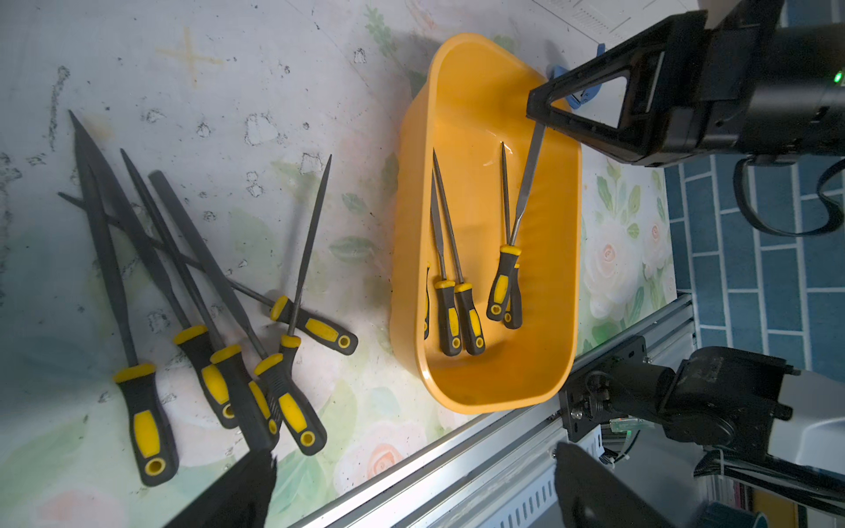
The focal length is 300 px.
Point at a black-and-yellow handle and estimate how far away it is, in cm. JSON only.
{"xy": [151, 433], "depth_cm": 15.5}
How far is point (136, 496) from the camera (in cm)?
16.2
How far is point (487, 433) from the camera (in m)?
0.29
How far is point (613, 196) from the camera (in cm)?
41.7
